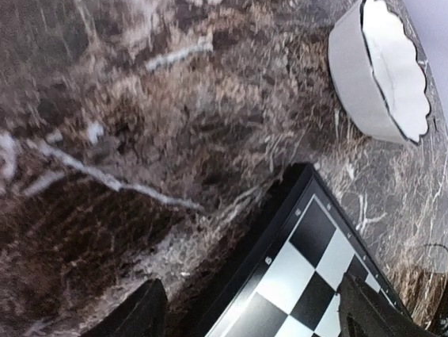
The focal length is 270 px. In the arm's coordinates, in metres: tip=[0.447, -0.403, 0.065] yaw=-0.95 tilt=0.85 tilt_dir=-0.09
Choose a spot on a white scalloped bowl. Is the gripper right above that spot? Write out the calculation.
White scalloped bowl: at (381, 112)
Where the gripper would land: (202, 270)
Offset right in the picture ≈ 0.118 m
Offset up in the picture ≈ 0.093 m
Picture right, in the arm's axes = (cos(yaw), sin(yaw)) = (cos(-0.95), sin(-0.95)) = (0.582, -0.813)
Picture up, in the arm's axes = (-sin(yaw), cos(yaw)) = (0.813, 0.582)
Move = offset right × picture right + offset up × picture up = 0.118 × (0.582, -0.813) + 0.093 × (0.813, 0.582) = (0.144, -0.042) m
Target = tip + move = (0.447, -0.403) + (0.144, -0.042) = (0.591, -0.445) m
Length of the move = √(0.144² + (-0.042)²) = 0.150 m
Lined up (within 0.02 m)? 0.150 ≥ 0.02, so no
